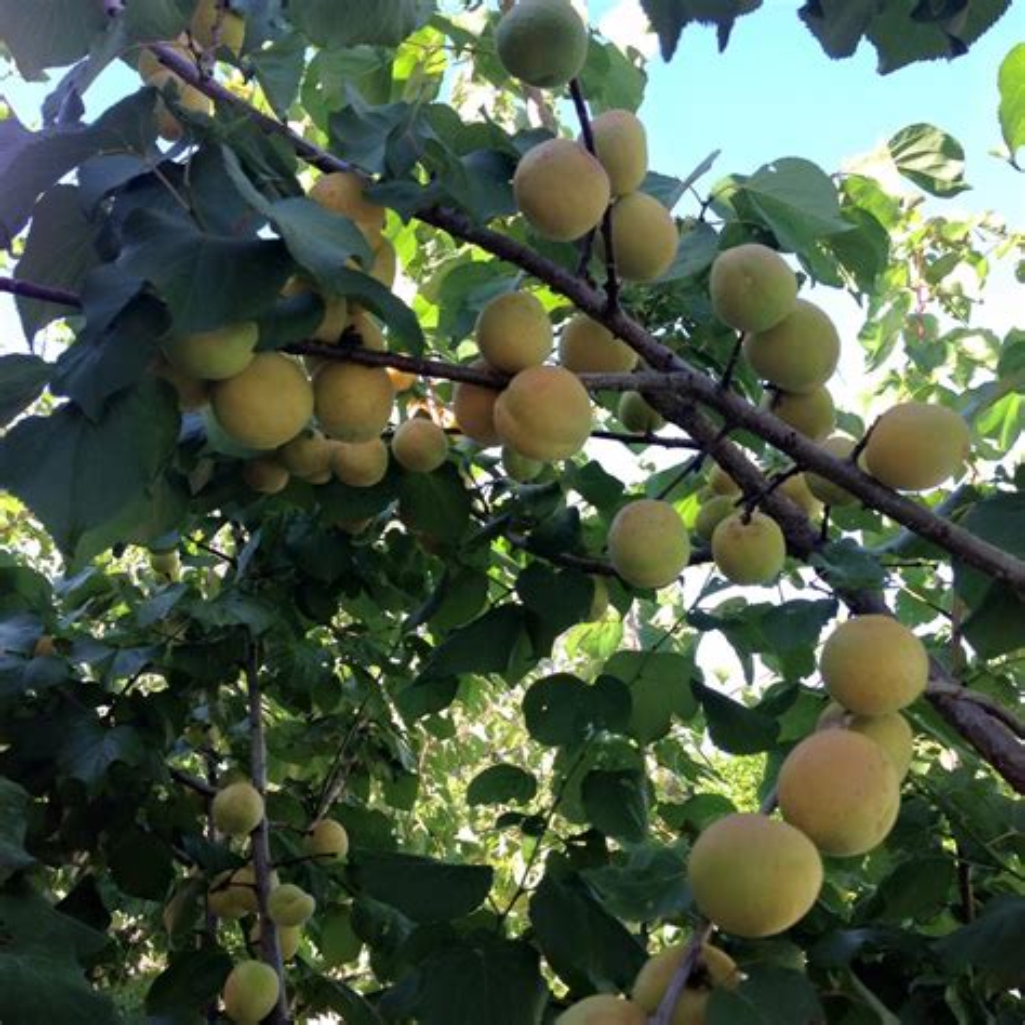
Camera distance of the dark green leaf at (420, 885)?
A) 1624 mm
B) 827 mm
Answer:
B) 827 mm
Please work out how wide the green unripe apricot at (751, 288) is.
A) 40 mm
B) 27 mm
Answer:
A) 40 mm
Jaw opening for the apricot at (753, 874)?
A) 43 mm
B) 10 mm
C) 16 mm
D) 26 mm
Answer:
A) 43 mm
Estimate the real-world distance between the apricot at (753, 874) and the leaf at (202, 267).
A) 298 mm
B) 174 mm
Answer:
A) 298 mm
